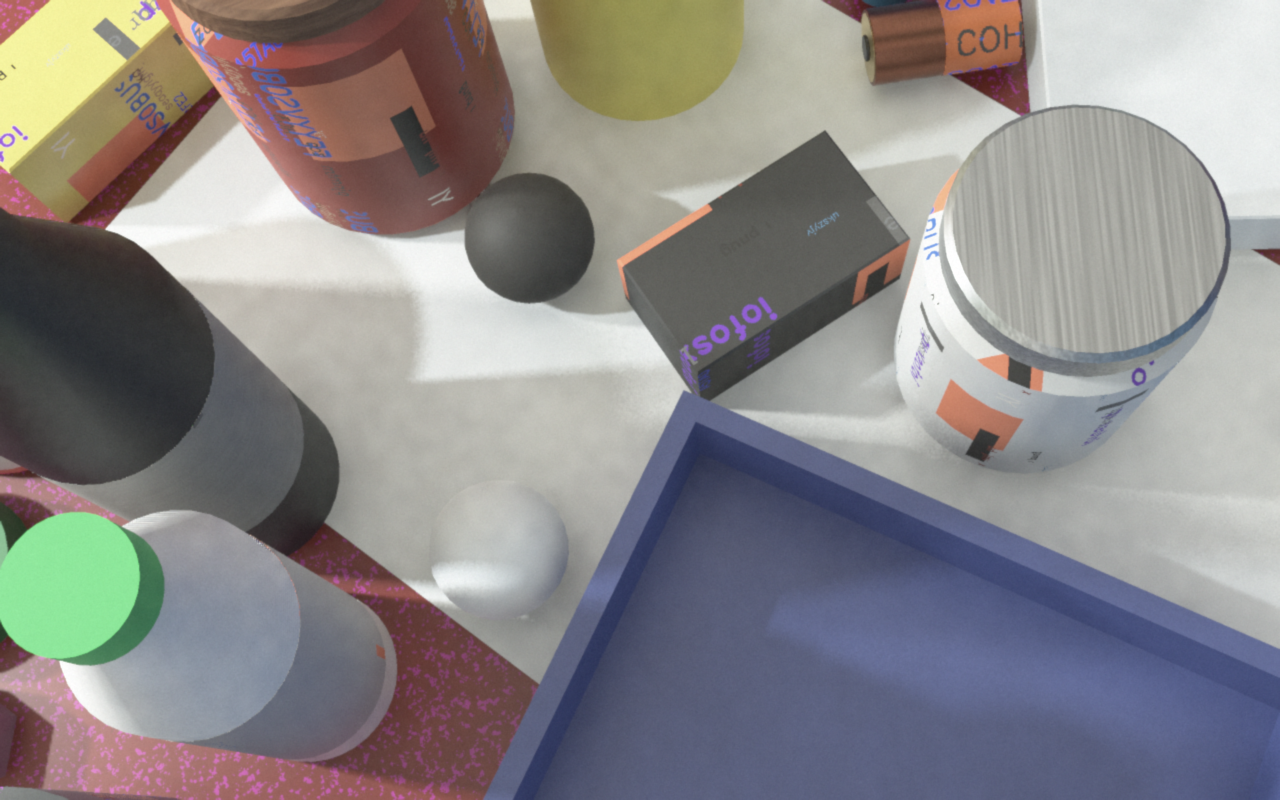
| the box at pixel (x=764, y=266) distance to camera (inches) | 17 |
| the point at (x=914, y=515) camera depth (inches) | 16 |
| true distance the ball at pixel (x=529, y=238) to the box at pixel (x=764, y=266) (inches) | 3 |
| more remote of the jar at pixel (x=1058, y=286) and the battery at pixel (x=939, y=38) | battery |
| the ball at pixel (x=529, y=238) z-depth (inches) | 17 |
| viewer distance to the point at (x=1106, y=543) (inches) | 17 |
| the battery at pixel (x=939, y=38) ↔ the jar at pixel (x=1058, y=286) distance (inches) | 6 |
